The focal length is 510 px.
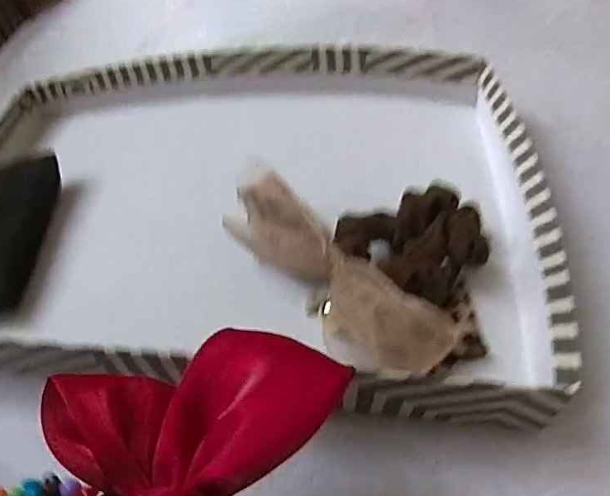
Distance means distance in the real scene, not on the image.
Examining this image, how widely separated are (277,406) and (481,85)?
10.76 inches

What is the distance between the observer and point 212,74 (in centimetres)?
33.3

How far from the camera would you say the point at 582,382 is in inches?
7.72

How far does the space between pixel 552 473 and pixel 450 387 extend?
66 millimetres

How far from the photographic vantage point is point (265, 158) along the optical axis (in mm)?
295

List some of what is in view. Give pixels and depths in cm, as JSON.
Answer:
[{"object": "striped tray", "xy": [537, 214], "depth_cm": 22.1}, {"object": "red satin bow", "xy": [182, 412], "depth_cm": 11.0}, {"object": "black pouch", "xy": [4, 247], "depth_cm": 23.2}, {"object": "brown scrunchie", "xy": [438, 239], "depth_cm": 21.5}, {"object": "beige bow", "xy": [314, 264], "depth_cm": 21.0}]

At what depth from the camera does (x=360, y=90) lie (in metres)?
0.331

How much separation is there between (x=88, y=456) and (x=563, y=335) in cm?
16.9

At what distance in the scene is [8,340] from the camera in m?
0.178

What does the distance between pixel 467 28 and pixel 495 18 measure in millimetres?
31

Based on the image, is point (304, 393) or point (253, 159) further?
point (253, 159)

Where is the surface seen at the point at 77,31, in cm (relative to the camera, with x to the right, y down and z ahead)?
(-20.5, -23.1, 44.3)

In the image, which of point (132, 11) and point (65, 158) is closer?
point (65, 158)

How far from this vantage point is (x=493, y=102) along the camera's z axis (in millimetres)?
286

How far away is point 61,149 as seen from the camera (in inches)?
12.85

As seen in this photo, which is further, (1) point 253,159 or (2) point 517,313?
(1) point 253,159

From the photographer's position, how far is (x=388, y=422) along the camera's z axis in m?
0.188

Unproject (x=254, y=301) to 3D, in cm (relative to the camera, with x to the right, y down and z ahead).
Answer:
(-2.3, 2.4, 22.8)
